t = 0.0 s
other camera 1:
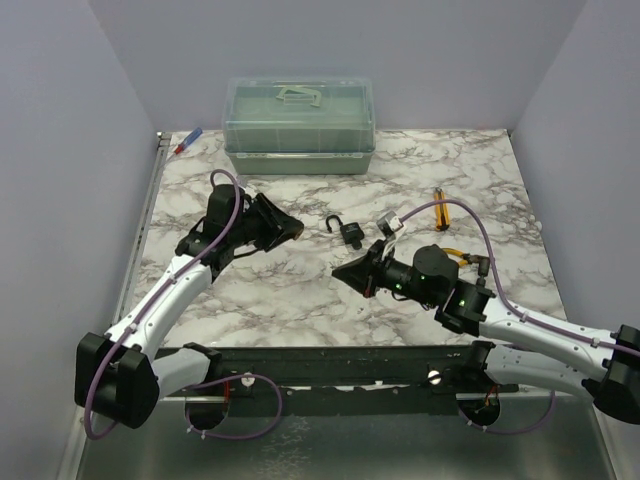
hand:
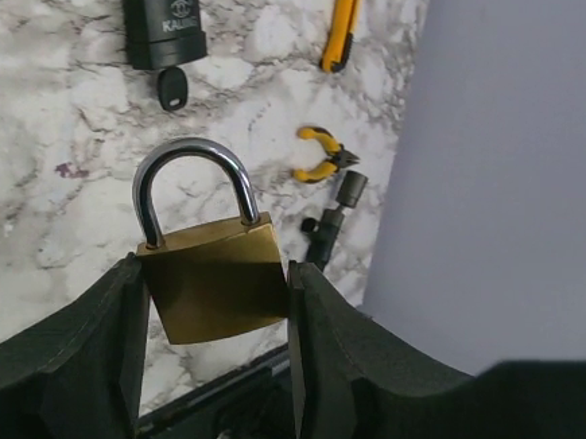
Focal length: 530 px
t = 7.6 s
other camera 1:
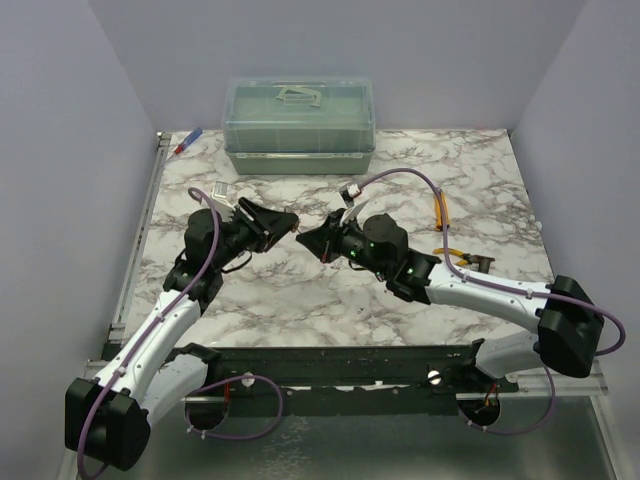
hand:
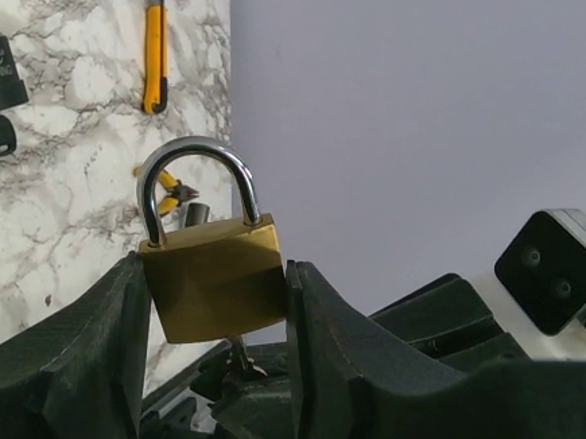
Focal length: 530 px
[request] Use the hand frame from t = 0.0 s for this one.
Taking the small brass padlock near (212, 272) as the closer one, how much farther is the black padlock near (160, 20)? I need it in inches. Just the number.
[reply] 6.6
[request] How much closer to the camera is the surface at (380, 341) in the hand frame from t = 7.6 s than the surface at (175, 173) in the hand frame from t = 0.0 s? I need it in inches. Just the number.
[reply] 12.0
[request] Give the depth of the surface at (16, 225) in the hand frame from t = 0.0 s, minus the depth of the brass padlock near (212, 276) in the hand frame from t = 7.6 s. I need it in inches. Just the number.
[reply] 5.8
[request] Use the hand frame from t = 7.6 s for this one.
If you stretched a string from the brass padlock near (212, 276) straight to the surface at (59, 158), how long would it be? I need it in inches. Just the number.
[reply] 13.7
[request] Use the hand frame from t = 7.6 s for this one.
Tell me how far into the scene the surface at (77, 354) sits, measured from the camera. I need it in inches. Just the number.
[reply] 3.2
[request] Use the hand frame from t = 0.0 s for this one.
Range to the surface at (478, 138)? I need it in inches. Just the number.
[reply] 30.8
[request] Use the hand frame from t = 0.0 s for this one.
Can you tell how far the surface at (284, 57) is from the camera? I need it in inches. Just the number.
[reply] 19.0
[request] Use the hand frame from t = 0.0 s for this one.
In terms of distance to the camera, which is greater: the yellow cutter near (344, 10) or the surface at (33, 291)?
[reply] yellow cutter near (344, 10)
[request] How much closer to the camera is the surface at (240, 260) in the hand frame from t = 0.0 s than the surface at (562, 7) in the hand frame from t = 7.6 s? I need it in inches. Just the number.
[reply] 24.6
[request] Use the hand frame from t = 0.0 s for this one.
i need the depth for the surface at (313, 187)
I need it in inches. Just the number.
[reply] 23.7
